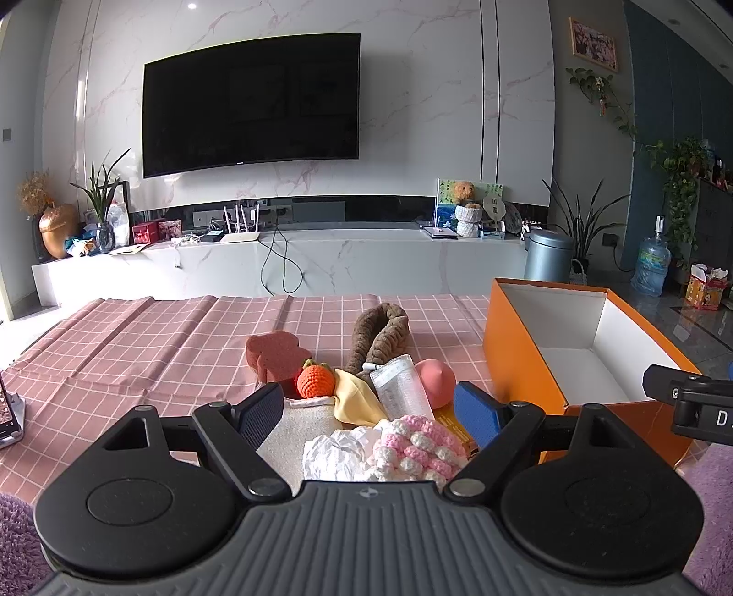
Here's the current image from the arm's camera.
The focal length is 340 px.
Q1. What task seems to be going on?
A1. Probably sorting small items into a box.

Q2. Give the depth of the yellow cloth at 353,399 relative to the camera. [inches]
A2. About 13 in

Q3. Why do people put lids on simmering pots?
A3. To keep heat and steam in.

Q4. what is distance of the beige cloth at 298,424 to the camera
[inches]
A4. About 13 in

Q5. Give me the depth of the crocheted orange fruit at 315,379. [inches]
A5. About 14 in

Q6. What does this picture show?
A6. A black gripper faces a pile of soft, colourful items and an open orange box on a pink checked cloth, with a living room and a wall-mounted TV behind.

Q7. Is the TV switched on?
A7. No, its screen is dark.

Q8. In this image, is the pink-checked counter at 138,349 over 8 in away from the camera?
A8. Yes

